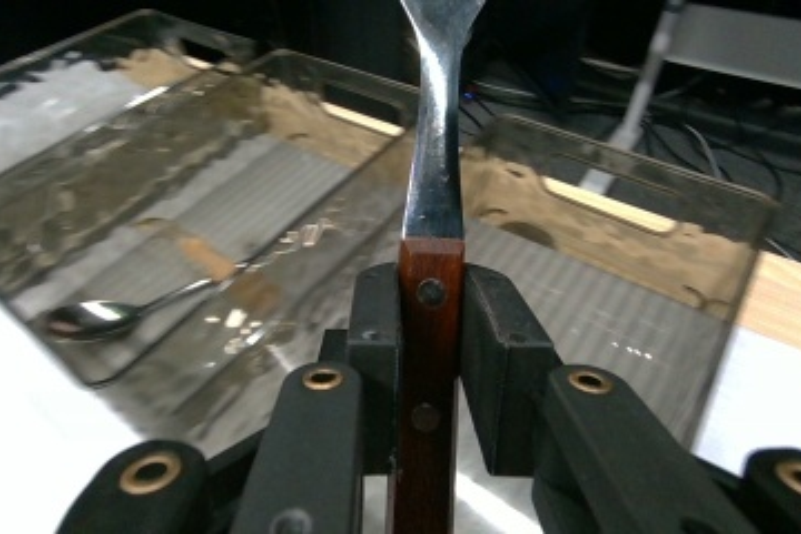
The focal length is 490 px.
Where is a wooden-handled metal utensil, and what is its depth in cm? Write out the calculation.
Position in the image: (428, 268)
Opposite edges: (400, 266), (464, 267)
Size in the image = sqrt((464 - 400)^2 + (267 - 266)^2) = 64 px
Real size: about 1.2 cm
Depth = focal length * real size / size in the image = 490 * 1.2 / 64 = 9.2 cm
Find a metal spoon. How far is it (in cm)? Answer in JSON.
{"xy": [119, 310], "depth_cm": 29.5}
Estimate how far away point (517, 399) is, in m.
0.070
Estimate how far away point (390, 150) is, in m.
0.290
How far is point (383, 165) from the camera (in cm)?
29.2
